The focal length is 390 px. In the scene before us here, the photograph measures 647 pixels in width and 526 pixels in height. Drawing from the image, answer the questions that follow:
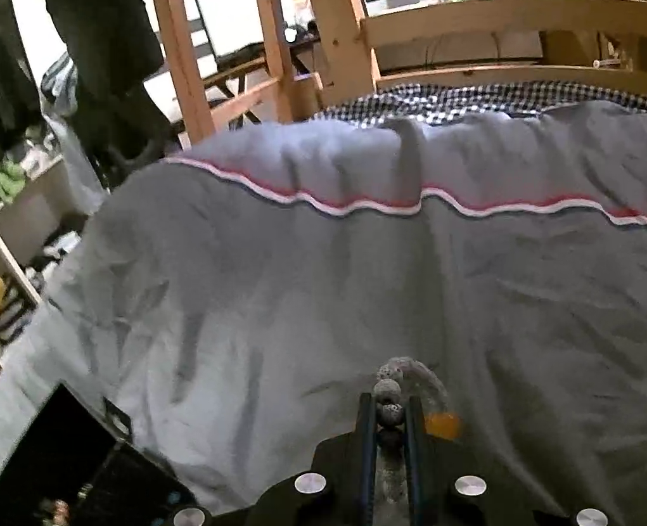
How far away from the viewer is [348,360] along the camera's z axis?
232 mm

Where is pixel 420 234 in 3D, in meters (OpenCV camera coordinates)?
(0.072, -0.022, 0.288)

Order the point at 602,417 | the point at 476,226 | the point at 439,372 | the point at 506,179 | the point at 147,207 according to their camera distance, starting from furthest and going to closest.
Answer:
the point at 147,207 → the point at 506,179 → the point at 476,226 → the point at 439,372 → the point at 602,417

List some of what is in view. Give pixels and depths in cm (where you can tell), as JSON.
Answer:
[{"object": "wooden bed rail", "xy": [583, 14], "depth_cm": 46.9}, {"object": "grey duvet", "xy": [519, 299], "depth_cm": 21.0}, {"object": "grey bead bracelet", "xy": [393, 397]}]

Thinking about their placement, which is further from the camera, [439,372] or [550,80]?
[550,80]

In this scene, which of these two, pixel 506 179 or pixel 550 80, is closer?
pixel 506 179

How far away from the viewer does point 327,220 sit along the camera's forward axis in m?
0.360

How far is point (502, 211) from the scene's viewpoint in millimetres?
278

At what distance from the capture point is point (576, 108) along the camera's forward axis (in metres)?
0.377

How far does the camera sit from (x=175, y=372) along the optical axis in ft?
0.903

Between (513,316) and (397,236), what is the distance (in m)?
0.124

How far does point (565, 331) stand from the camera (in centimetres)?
18.2

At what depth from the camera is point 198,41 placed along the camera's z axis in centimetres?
235.6

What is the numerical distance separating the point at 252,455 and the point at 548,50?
166.7 centimetres

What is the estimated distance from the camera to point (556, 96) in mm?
547

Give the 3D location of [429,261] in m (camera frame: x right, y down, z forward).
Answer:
(0.071, -0.002, 0.256)

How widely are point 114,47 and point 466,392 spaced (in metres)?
0.575

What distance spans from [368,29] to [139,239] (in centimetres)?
64.2
